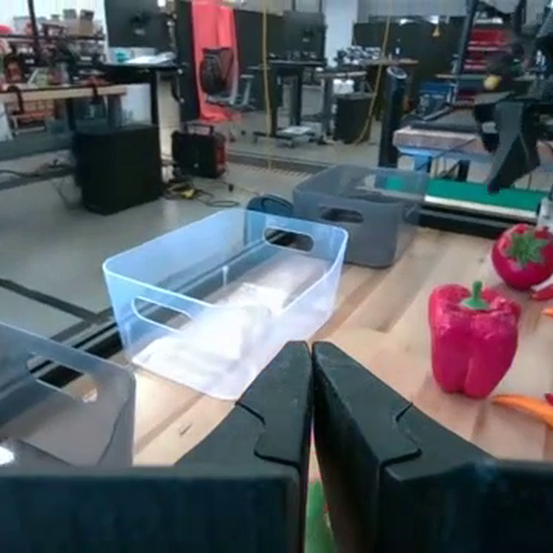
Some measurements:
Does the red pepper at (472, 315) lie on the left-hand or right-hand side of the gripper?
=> right
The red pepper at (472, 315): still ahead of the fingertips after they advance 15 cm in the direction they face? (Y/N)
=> Y
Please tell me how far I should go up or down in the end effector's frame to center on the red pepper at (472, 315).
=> down: 8.5 cm
